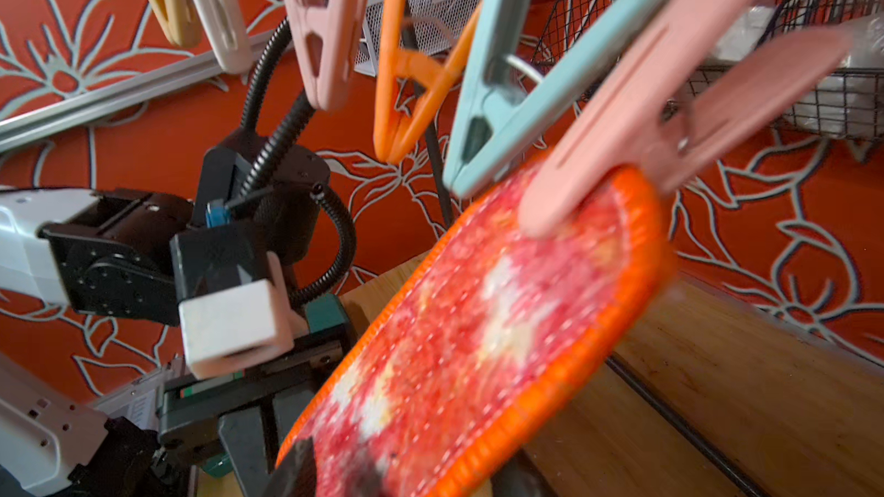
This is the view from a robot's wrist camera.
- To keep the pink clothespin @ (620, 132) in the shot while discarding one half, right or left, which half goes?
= left
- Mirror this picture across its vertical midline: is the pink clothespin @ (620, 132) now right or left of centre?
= left
